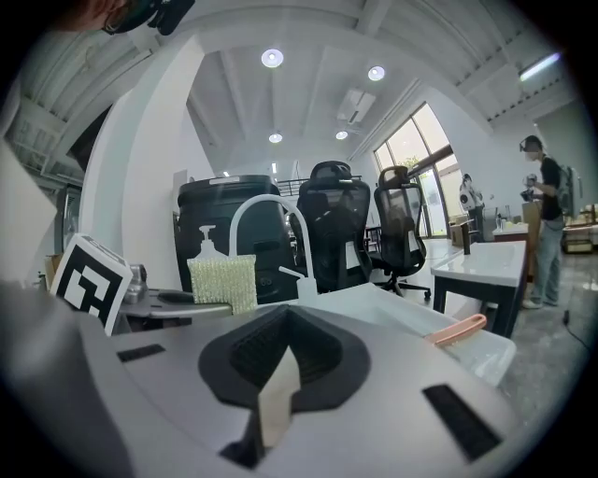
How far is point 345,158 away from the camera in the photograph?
539.1 centimetres

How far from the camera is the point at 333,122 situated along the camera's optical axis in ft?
13.89

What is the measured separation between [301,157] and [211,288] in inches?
235.56

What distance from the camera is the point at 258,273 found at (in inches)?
23.60

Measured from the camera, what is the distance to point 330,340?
6.3 centimetres

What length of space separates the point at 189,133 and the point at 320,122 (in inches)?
174.70

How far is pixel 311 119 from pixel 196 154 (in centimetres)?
415.2

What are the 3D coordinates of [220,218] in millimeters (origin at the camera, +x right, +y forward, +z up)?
(-316, 573, 82)

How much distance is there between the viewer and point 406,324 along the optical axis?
24.0 centimetres

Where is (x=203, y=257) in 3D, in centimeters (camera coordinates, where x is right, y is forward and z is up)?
(-24.3, 34.5, -5.3)

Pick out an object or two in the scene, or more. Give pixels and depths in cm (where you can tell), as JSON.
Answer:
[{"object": "pan handle", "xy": [458, 330]}, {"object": "scrubber", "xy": [222, 283], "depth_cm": 17.2}]

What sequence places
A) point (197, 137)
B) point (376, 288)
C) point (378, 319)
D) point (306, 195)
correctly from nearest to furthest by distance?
point (378, 319)
point (376, 288)
point (306, 195)
point (197, 137)

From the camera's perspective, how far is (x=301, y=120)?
4240 millimetres

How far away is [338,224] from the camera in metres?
0.80

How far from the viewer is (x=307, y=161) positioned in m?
5.21

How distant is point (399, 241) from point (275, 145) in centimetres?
560.4

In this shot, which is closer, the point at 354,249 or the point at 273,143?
the point at 354,249

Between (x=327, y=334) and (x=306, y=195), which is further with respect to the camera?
(x=306, y=195)
